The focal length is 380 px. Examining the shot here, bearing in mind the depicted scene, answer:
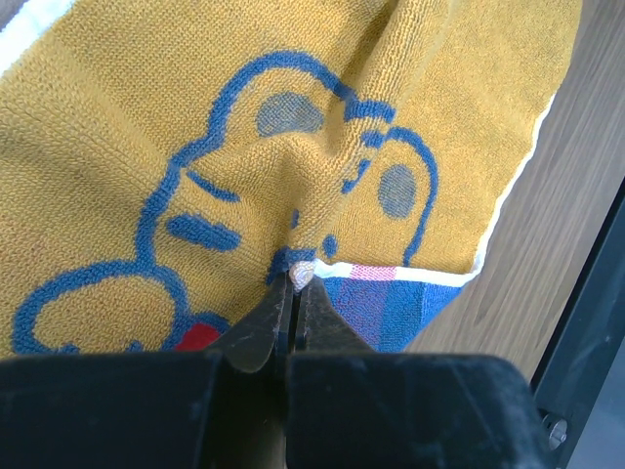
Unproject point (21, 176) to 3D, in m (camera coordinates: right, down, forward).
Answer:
(-0.084, -0.018, 0.109)

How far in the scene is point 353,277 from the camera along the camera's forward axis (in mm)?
170

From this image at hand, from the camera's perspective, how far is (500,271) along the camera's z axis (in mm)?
253

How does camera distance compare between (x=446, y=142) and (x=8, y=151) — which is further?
(x=446, y=142)

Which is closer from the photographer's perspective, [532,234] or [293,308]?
[293,308]

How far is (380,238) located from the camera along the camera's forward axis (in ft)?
0.587

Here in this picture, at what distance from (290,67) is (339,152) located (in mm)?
38

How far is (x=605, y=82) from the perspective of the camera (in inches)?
10.82

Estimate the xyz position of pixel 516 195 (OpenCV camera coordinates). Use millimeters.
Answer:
(129, -28, 244)

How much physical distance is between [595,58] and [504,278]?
0.539 ft

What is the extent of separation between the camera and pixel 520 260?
0.264m

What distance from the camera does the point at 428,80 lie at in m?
0.177

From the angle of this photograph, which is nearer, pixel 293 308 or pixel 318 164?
pixel 293 308

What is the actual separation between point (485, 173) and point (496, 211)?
26mm

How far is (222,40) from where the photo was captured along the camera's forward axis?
0.131 meters

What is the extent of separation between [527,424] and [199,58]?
13.6 centimetres

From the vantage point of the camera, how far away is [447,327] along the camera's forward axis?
9.25 inches

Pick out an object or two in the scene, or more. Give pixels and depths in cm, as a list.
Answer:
- hem [305, 273]: 13.8 cm
